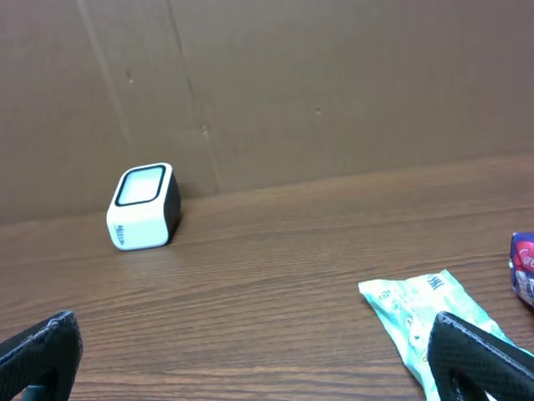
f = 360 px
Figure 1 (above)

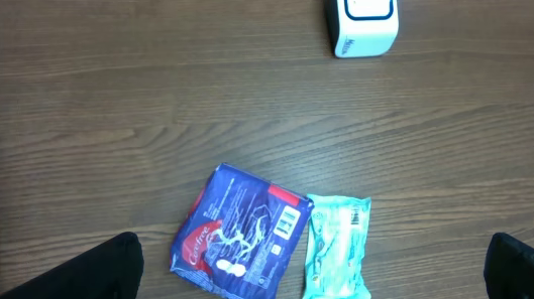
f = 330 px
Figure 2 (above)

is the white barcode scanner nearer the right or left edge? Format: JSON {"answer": "right"}
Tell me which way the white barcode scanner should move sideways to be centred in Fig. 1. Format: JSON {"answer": "right"}
